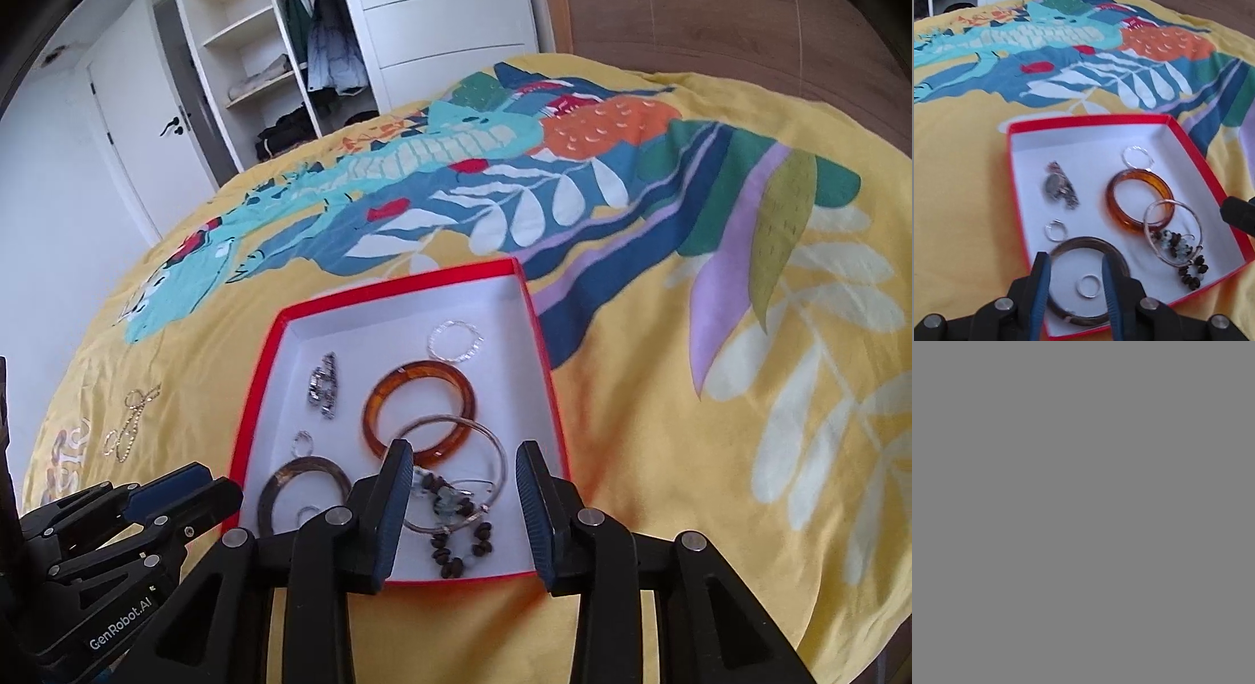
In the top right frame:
Width across the watch at x=1058, y=185, please. Give it in meters. Format: JSON
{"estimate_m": 0.029}
